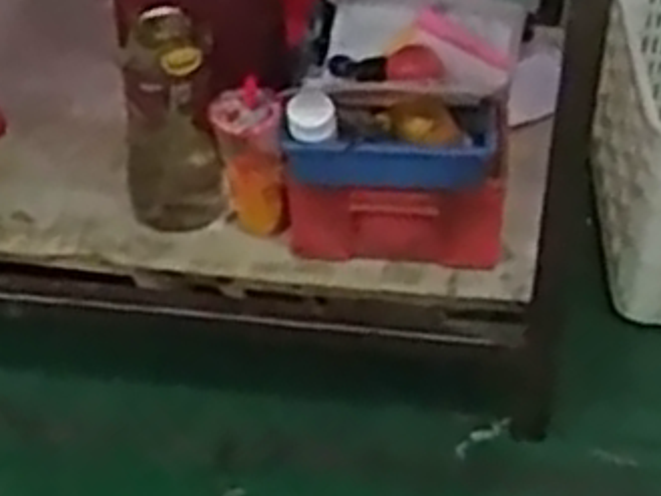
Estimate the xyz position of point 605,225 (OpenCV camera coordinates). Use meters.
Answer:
(0.398, -0.032, 1.876)

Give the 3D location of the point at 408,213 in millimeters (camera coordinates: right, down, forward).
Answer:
(88, -38, 1467)

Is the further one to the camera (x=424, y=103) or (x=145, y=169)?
(x=145, y=169)

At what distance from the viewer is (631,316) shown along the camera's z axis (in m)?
1.699

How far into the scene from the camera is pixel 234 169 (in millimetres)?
1524

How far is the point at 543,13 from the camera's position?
196.7cm

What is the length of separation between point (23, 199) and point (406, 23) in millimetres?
515

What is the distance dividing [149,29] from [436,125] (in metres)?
0.336

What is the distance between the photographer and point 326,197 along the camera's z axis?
4.773ft

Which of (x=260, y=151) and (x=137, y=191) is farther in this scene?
(x=137, y=191)

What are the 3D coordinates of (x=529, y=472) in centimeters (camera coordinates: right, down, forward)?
(22.7, 25.7, 146.8)

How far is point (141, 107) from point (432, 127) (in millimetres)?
359

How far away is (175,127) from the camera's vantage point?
61.71 inches

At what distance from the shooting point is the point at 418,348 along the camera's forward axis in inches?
60.78

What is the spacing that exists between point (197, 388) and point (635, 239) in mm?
583

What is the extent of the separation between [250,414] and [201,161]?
0.306 m

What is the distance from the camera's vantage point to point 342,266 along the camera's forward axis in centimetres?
157.5

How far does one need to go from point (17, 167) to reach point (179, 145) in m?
0.236

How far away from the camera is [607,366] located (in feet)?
5.408

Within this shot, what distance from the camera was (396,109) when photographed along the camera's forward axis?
1457mm

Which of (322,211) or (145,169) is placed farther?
(145,169)
